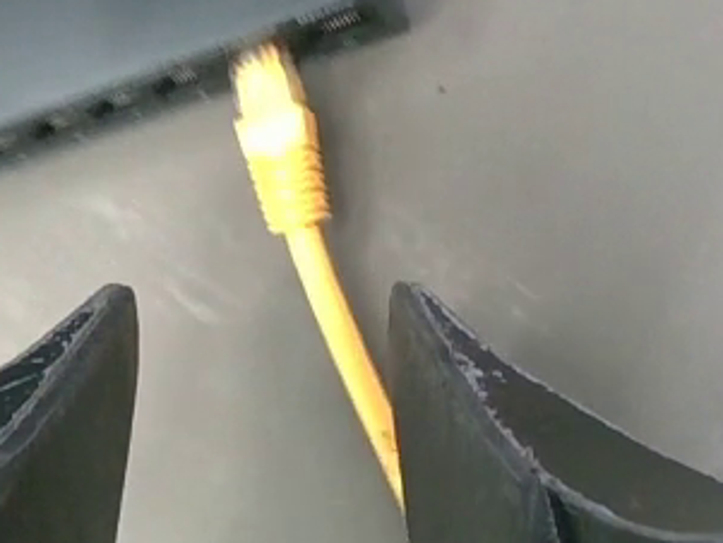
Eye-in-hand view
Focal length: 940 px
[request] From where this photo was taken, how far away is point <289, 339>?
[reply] about 18.4 centimeters
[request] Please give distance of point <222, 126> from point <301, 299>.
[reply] about 4.1 centimeters
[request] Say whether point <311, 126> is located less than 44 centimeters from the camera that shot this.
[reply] yes
